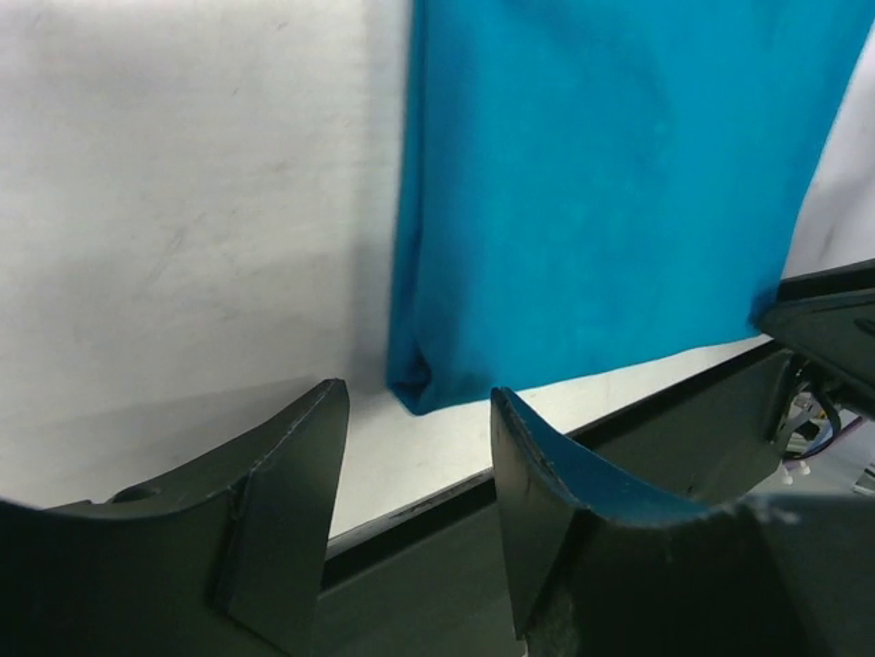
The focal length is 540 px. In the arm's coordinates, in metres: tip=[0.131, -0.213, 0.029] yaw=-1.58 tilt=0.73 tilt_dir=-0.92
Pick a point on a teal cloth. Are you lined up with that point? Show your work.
Teal cloth: at (611, 156)
Spot straight below the gripper: (394, 376)
Offset right in the image ~ 0.079 m
Offset up in the image ~ 0.057 m
Image right, in the arm's axes = (cos(yaw), sin(yaw)) = (cos(-1.58), sin(-1.58)) = (-0.009, -1.000)
Image up, in the arm's axes = (-sin(yaw), cos(yaw)) = (1.000, -0.009)
Move = offset right * image right + offset up * image up = 0.079 * (-0.009, -1.000) + 0.057 * (1.000, -0.009) = (0.056, -0.080) m
Goal = tip + move = (0.131, -0.213) + (0.056, -0.080) = (0.187, -0.293) m
Distance to move = sqrt(0.056**2 + (-0.080)**2) = 0.098 m
Lined up (within 0.02 m)? 0.098 >= 0.02, so no
